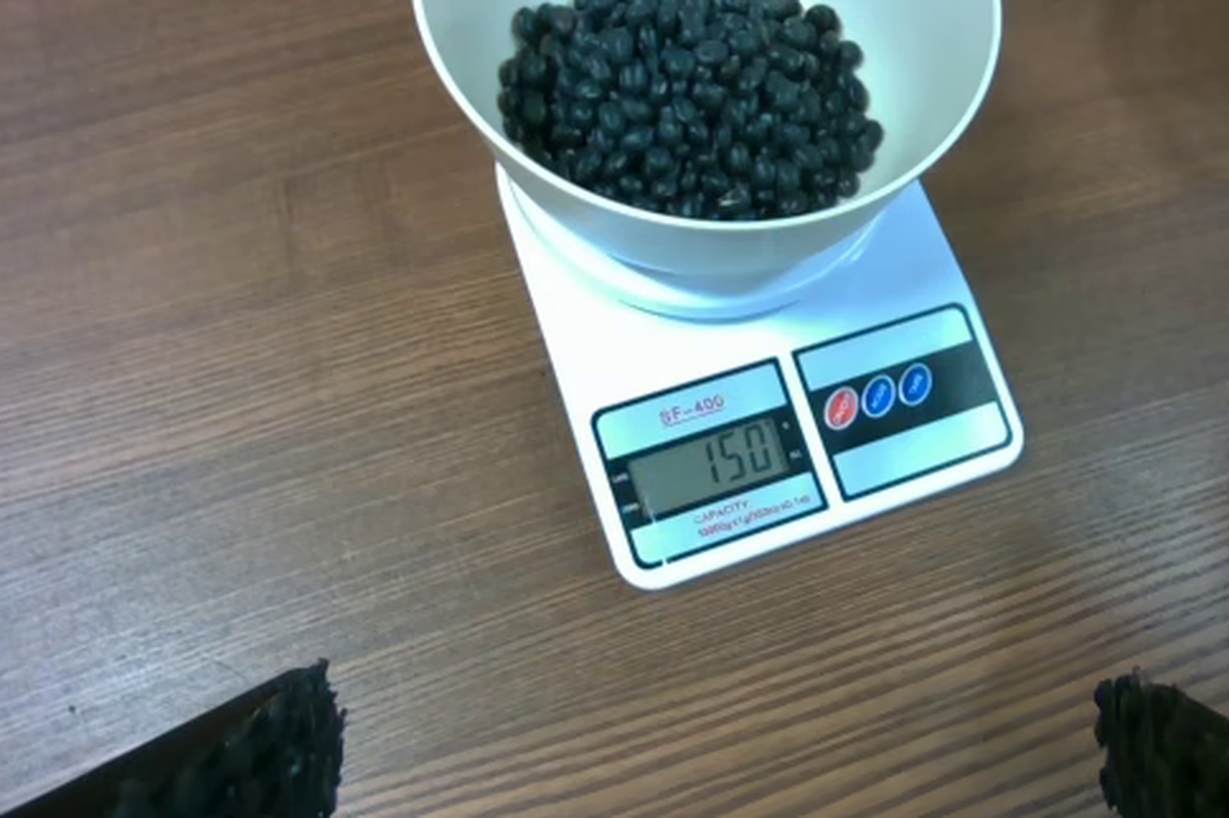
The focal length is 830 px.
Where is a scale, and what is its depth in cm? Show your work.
Location: (785, 402)
Opposite edges: (561, 385), (951, 255)
Span in the image = sqrt((951 - 561)^2 + (385 - 255)^2) = 411 px
Physical span ≈ 15.0 cm
Distance from the camera = focal length * physical span / span in the image = 830 * 15.0 / 411 = 30.3 cm
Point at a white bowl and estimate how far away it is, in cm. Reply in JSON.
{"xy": [923, 19], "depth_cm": 27.5}
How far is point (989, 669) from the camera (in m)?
0.288
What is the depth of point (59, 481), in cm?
27.2
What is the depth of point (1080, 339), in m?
0.329
